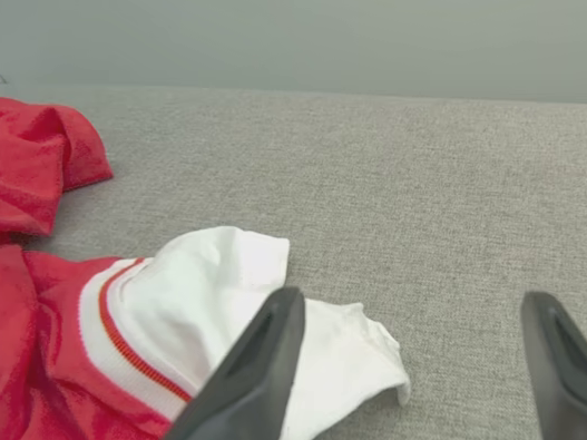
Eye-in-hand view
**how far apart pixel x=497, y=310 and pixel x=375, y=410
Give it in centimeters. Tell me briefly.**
Roughly 6.3 cm in a straight line.

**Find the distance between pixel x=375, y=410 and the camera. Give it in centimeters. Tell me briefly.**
It's 18.0 cm away.

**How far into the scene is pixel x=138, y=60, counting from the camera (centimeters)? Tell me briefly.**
71.8 cm, roughly.

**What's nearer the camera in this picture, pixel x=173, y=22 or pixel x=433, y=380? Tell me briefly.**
I'd say pixel x=433, y=380.

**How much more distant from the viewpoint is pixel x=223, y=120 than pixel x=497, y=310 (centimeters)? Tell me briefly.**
It's 17.1 cm farther away.

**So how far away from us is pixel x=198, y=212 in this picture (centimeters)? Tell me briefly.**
The camera is 28.5 cm from pixel x=198, y=212.

